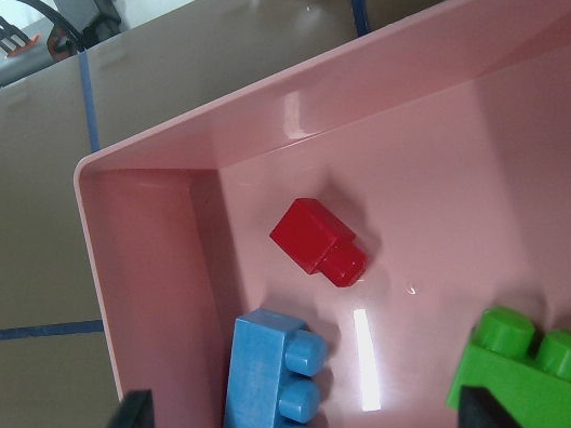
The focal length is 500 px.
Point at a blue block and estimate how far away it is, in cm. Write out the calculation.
Pixel: (273, 386)
Edges: (227, 383), (319, 398)
Size in the image = √((319 − 227)² + (398 − 383)²) = 93 px
True size ≈ 6.2 cm
Depth = focal length × true size / size in the image = 500 × 6.2 / 93 = 33.3 cm
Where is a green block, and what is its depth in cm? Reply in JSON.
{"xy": [525, 375], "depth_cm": 25.6}
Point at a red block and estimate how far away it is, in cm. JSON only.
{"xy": [317, 238], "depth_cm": 30.4}
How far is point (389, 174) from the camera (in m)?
0.31
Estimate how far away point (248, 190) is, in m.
0.36
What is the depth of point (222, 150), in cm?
32.6
